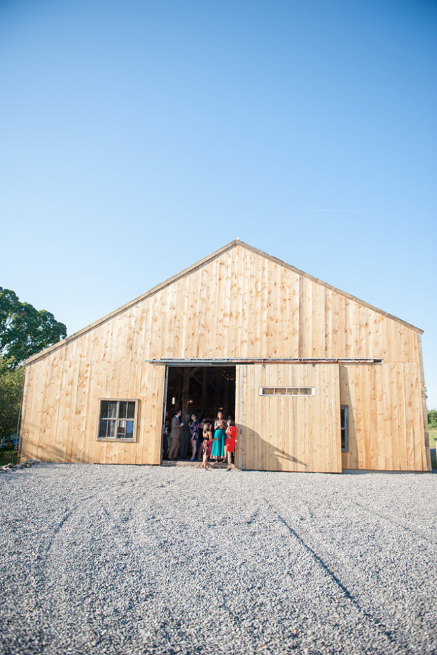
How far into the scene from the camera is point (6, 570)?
13.2 ft

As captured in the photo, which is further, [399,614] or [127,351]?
[127,351]

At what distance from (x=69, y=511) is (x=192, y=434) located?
8.15 metres

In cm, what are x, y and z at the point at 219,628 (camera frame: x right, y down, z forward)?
(1, 229, 310)

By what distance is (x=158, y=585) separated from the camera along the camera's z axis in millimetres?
3811

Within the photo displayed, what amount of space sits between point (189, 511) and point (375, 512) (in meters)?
3.05

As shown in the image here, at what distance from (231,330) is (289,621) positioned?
1025cm

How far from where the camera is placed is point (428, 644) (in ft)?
9.60

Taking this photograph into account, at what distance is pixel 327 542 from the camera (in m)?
5.10

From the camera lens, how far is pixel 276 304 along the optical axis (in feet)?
43.1

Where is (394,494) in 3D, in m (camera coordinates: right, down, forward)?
(3.64, 3.45, 8.44)

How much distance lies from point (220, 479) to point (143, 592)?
652 centimetres

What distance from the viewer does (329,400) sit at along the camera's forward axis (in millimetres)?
12109

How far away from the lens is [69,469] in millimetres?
11195

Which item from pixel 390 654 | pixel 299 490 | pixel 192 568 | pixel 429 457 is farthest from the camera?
pixel 429 457

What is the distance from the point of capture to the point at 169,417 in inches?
957

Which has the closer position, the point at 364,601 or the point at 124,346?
the point at 364,601

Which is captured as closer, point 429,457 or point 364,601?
point 364,601

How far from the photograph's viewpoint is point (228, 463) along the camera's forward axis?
11.9 m

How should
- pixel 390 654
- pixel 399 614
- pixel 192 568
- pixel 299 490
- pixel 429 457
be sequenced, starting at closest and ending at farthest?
pixel 390 654 < pixel 399 614 < pixel 192 568 < pixel 299 490 < pixel 429 457

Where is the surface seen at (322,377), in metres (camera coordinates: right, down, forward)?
(3.14, 1.52, 12.29)

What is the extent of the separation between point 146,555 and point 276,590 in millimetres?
1572

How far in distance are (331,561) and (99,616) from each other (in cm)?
254
